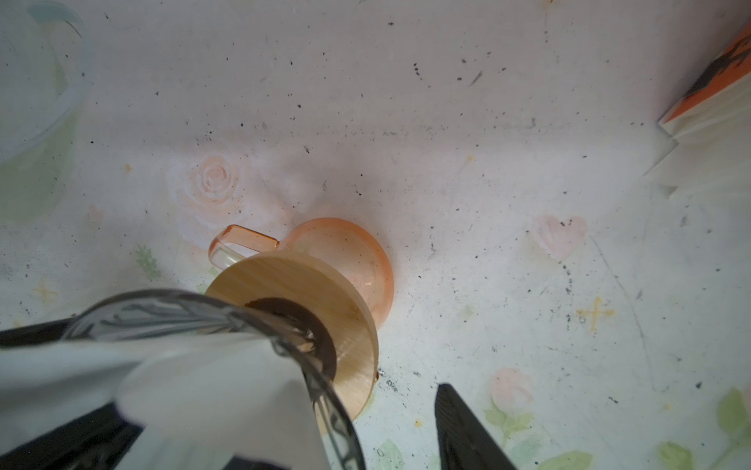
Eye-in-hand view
The estimated depth of the orange cup at x=345, y=252 from the camera is 224 mm.
The side of the gripper that the orange cup at x=345, y=252 is on is the left.
